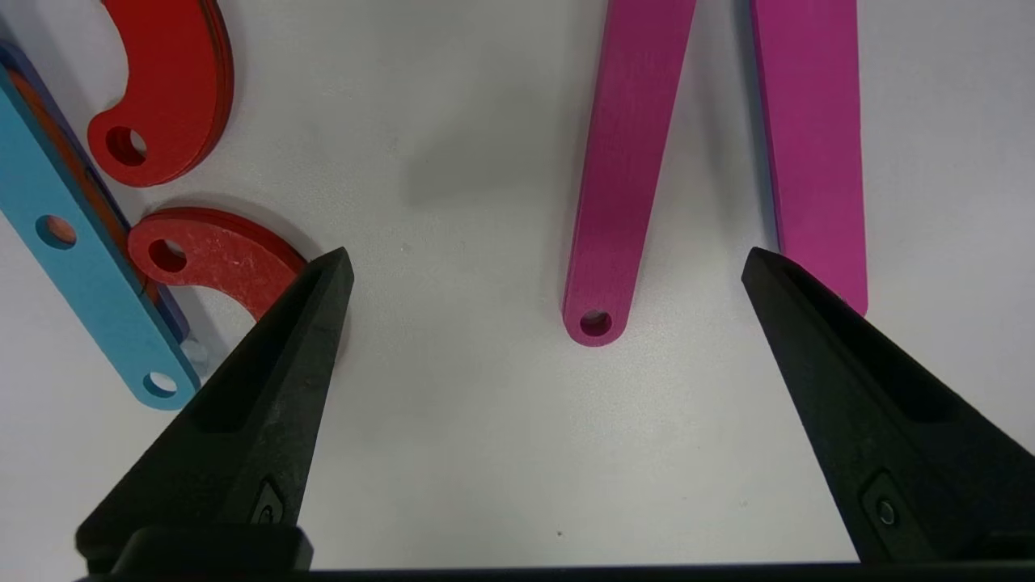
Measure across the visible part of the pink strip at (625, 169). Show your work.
Real size ≈ 1.8 cm
Edge pixels: (585, 161), (658, 176)
Size in pixels = √((658 − 585)² + (176 − 161)²) = 75 px
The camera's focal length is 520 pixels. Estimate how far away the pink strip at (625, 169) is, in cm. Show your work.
Depth = focal length × real size ÷ size in pixels = 520 × 1.8 ÷ 75 = 12.5 cm
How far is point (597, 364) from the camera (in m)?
0.163
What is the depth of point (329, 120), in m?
0.131
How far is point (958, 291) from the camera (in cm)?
14.9
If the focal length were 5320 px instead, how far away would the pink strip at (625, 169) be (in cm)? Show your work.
Depth = focal length × real size ÷ size in pixels = 5320 × 1.8 ÷ 75 = 127.7 cm
